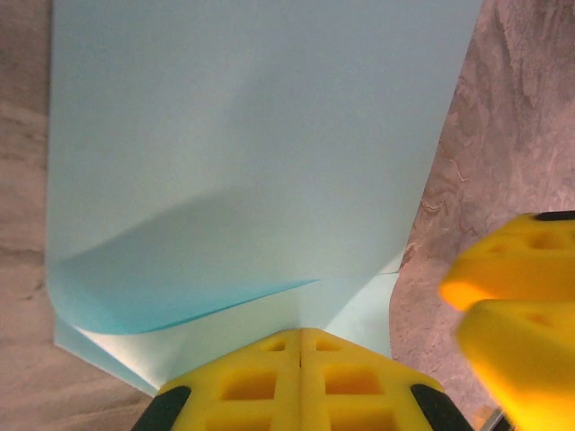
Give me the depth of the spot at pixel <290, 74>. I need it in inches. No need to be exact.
3

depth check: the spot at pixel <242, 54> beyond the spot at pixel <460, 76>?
nope

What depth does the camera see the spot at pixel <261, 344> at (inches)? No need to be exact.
3

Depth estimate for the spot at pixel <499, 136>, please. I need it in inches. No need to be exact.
6

